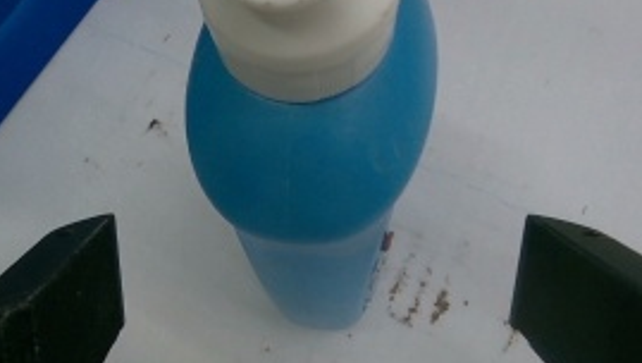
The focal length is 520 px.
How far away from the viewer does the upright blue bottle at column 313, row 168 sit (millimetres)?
Maybe 99 millimetres.
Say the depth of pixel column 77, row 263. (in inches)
Roughly 3.1 inches from the viewpoint.
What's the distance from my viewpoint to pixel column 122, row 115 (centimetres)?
Close to 29.2 centimetres.
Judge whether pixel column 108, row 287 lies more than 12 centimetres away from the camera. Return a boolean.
false
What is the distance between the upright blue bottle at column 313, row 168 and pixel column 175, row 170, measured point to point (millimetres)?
It comes to 195 millimetres.
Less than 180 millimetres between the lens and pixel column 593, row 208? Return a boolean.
false
